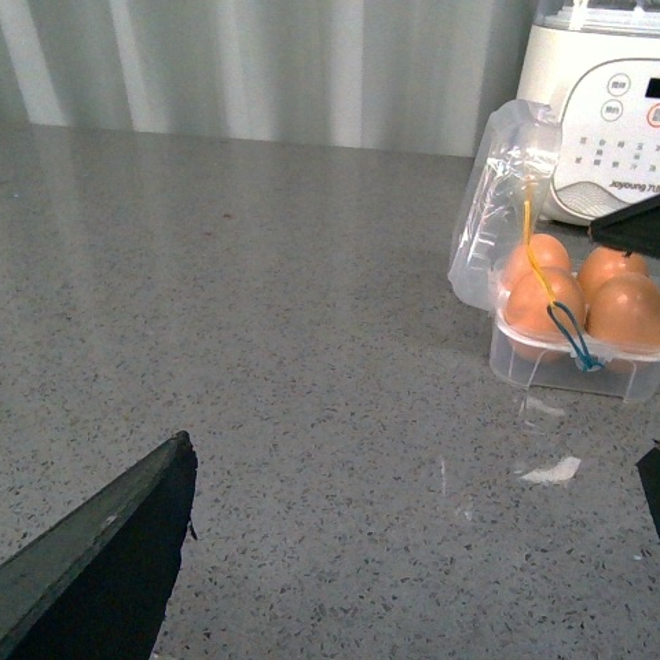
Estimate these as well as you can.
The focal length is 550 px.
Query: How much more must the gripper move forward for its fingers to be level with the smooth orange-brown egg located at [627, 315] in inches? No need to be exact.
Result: The smooth orange-brown egg located at [627, 315]: 7 inches.
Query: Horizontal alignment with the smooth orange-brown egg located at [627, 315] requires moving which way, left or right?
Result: Right, that's it.
